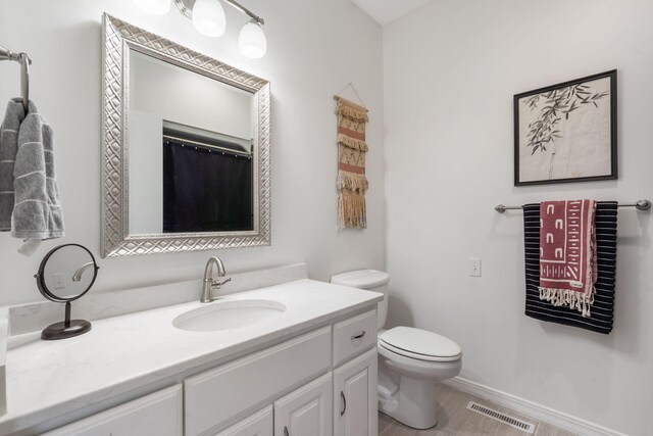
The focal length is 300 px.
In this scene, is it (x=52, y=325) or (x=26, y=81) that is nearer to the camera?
(x=26, y=81)

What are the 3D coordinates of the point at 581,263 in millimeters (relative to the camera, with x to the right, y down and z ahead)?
(1243, 224, 1479)

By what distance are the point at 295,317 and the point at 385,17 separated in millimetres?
2306

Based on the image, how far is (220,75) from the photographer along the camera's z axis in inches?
54.8

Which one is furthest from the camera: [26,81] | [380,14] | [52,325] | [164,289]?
[380,14]

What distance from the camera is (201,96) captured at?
1.36m

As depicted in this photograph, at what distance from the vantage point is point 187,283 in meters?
1.26

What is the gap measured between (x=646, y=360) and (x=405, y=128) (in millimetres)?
1831

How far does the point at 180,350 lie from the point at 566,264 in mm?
1757

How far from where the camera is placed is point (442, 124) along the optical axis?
2.08 m

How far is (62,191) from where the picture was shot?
1008 mm

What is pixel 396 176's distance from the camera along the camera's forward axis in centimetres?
232

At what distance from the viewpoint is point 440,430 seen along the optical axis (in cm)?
164

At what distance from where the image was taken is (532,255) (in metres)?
1.67

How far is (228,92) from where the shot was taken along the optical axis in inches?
56.7

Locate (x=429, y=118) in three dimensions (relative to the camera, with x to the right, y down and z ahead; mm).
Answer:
(726, -701, 2145)

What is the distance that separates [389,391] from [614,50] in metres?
2.16

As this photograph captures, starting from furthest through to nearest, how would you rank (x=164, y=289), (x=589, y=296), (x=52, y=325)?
1. (x=589, y=296)
2. (x=164, y=289)
3. (x=52, y=325)

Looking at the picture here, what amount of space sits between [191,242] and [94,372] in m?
0.66

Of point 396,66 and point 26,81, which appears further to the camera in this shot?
point 396,66

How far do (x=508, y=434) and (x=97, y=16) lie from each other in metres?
2.61

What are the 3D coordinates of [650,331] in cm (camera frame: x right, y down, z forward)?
(152, 53, 142)

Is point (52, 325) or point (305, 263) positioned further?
point (305, 263)
